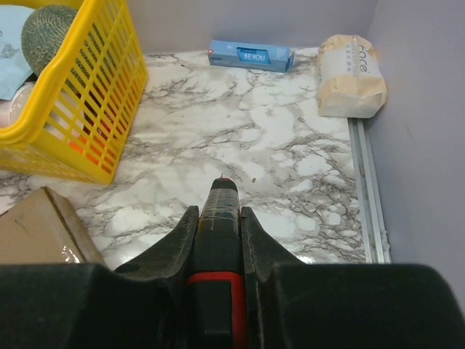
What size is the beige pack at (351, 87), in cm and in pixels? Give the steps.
Actual span ≈ 14.5 cm
Edge pixels: (351, 35), (352, 117)
Span in the image = √((352 - 351)² + (117 - 35)²) = 82 px
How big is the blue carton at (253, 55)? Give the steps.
Actual span ≈ 17.1 cm
Edge pixels: (208, 51), (293, 60)
Span in the image = √((293 - 208)² + (60 - 51)²) = 85 px
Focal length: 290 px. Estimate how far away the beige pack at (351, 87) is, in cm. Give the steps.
Depth = focal length · actual span / span in the image = 290 · 14.5 / 82 = 51.3 cm
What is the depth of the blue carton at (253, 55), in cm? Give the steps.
Depth = focal length · actual span / span in the image = 290 · 17.1 / 85 = 58.3 cm
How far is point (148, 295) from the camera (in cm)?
5.5
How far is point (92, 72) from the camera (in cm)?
38.6
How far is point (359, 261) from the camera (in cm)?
43.3
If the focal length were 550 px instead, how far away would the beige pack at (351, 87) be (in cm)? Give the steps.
Depth = focal length · actual span / span in the image = 550 · 14.5 / 82 = 97.3 cm
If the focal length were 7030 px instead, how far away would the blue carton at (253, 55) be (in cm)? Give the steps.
Depth = focal length · actual span / span in the image = 7030 · 17.1 / 85 = 1414.3 cm
